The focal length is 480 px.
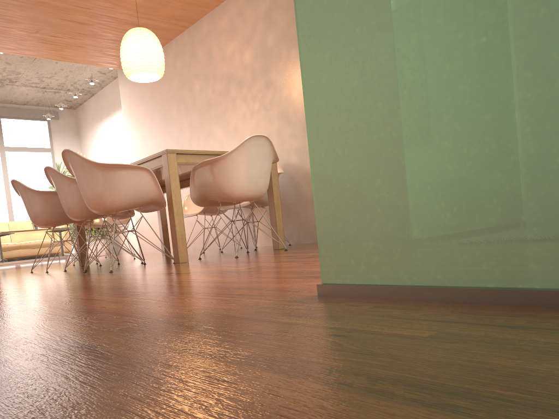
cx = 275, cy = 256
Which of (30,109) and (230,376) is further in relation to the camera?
(30,109)

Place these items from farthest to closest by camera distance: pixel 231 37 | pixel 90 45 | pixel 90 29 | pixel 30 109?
1. pixel 30 109
2. pixel 90 45
3. pixel 90 29
4. pixel 231 37

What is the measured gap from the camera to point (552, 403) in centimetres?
40

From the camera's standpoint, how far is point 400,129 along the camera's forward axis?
955 mm

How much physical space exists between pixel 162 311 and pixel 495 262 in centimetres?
74

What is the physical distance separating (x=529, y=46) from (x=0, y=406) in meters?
0.90

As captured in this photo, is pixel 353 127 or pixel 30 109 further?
pixel 30 109

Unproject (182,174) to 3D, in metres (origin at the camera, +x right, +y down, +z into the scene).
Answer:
(-0.89, -0.78, 4.62)

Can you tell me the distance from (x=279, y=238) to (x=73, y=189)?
5.50ft

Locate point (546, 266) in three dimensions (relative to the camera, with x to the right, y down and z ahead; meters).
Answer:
(0.44, 0.02, 0.78)

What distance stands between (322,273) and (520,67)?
0.59 metres

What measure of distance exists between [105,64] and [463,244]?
23.7ft

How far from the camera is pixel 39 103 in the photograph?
10.4 metres

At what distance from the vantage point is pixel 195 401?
502mm

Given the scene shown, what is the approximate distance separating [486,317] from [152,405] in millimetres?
519

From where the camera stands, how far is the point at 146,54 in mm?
4471

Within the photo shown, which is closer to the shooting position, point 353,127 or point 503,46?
point 503,46

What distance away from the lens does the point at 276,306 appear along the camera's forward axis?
3.51 feet

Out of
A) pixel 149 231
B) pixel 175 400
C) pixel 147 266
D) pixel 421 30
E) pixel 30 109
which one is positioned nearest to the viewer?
pixel 175 400

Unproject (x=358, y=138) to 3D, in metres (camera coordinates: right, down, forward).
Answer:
(0.18, -0.25, 1.03)

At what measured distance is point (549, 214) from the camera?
2.52 feet

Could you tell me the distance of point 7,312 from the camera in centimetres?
148

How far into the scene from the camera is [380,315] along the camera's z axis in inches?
33.5
